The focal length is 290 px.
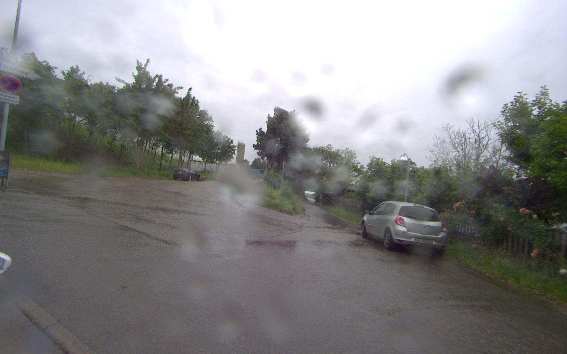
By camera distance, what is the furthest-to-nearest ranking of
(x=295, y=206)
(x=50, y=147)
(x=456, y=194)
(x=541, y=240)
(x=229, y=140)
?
(x=229, y=140) > (x=50, y=147) > (x=295, y=206) > (x=456, y=194) > (x=541, y=240)

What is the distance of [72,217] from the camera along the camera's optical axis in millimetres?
7093

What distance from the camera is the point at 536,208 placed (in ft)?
25.4

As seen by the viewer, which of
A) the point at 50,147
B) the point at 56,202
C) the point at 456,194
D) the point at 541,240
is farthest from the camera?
the point at 50,147

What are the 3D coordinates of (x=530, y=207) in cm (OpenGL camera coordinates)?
(675, -60, -800)

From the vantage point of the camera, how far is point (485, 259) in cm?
788

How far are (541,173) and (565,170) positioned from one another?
24.0 inches

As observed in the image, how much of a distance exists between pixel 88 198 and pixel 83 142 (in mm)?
42075

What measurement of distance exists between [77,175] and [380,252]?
21.7 metres

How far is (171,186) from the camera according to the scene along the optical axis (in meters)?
20.4

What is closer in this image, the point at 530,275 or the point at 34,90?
the point at 530,275

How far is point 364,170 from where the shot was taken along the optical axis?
65.3 ft

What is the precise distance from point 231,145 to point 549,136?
5479 centimetres

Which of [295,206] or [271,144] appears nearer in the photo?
[295,206]

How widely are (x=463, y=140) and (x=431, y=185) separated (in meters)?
13.5

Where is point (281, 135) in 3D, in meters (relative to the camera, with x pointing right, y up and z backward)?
(-0.43, 6.22, -37.98)

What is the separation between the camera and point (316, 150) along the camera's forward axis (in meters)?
67.9

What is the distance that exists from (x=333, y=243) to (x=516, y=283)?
4.30m

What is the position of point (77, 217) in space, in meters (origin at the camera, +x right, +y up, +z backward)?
(-5.10, -0.78, -7.19)

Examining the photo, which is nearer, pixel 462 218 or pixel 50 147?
pixel 462 218

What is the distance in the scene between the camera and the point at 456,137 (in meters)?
24.3

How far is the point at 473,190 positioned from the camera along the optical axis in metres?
9.06

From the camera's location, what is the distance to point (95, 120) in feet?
85.0
